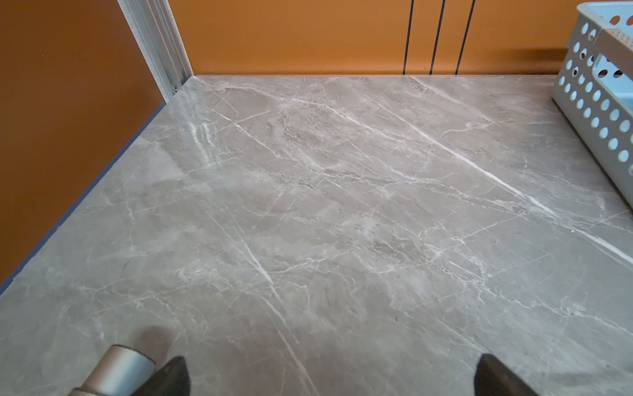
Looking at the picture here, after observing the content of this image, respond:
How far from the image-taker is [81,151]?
297mm

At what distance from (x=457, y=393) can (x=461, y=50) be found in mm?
387

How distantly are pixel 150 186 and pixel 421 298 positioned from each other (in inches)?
9.62

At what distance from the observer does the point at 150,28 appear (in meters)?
0.395

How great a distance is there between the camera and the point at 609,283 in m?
0.173

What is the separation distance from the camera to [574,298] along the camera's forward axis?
0.556 feet

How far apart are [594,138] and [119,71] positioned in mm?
478

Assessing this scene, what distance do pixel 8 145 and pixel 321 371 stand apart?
0.284 meters

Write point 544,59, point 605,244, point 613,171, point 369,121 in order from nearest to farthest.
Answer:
point 605,244 < point 613,171 < point 369,121 < point 544,59

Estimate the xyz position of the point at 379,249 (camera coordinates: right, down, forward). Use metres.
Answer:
(0.046, 0.034, 0.207)

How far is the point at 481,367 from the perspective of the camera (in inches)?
3.48

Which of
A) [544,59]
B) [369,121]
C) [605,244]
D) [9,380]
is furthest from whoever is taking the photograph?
[544,59]

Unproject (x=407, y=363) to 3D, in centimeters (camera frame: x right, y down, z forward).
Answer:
(5.0, 8.5, 15.6)

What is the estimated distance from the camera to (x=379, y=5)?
1.219ft

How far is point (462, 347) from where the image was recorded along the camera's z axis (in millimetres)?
158

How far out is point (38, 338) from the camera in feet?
0.612

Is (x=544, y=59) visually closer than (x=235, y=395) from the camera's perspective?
No

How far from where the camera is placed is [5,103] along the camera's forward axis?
0.801 ft

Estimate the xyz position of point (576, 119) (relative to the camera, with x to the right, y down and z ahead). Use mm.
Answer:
(249, -70, 266)

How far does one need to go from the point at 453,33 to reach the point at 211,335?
1.359 feet

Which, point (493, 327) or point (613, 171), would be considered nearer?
point (493, 327)

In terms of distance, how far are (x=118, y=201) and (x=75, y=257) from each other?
5.4 cm

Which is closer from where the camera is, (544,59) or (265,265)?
(265,265)
